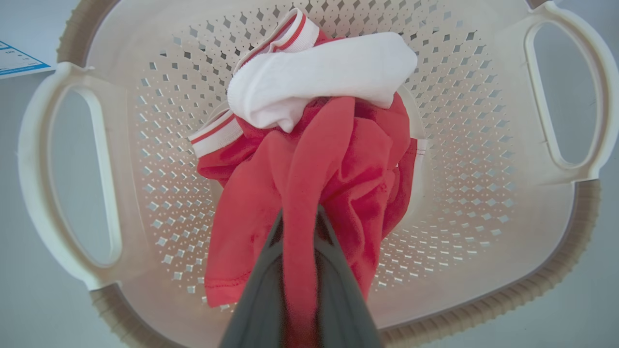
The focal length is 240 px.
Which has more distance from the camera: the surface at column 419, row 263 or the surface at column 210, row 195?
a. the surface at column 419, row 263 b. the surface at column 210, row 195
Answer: b.
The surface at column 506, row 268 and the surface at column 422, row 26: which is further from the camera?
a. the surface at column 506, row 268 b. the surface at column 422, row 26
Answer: b.
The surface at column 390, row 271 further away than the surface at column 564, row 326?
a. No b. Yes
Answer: a.
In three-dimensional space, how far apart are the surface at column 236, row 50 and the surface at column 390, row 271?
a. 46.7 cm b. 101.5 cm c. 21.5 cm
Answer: c.
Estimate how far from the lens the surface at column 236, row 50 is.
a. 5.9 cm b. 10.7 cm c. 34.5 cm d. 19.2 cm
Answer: d.
